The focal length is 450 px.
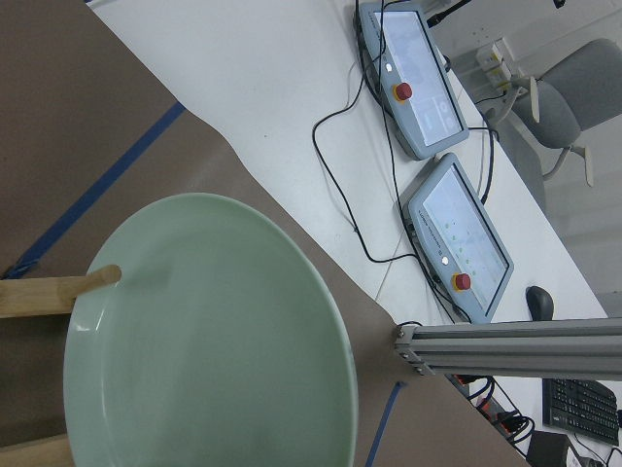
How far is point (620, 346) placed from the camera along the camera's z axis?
0.378 m

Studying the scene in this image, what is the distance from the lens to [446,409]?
1.989 feet

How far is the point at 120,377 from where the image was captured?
258mm

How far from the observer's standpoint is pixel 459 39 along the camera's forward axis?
223.3 cm

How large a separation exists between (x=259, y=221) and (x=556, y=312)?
1.163m

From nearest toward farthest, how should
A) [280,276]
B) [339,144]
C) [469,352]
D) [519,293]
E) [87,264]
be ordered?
[280,276] < [87,264] < [469,352] < [339,144] < [519,293]

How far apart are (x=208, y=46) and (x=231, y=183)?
0.820ft

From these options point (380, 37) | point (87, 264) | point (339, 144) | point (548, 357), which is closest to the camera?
point (87, 264)

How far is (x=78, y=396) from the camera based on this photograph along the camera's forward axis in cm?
25.3

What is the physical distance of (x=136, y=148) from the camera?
39.0cm

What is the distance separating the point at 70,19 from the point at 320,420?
0.375m

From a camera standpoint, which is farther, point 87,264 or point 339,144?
point 339,144

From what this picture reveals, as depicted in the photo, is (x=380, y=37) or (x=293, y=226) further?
(x=380, y=37)

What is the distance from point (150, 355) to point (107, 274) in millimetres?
54

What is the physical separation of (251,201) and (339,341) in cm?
29.7

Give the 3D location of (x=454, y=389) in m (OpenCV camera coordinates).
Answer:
(0.199, 0.214, 0.625)

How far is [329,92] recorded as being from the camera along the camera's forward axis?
733mm

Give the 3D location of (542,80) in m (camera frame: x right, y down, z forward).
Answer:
(0.956, -0.640, 1.857)

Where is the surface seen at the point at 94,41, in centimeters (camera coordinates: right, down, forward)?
(-18.4, -16.5, 38.3)

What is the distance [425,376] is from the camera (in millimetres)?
586

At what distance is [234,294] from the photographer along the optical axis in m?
0.228

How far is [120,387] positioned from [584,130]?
226.6cm

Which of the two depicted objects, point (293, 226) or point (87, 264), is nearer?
point (87, 264)
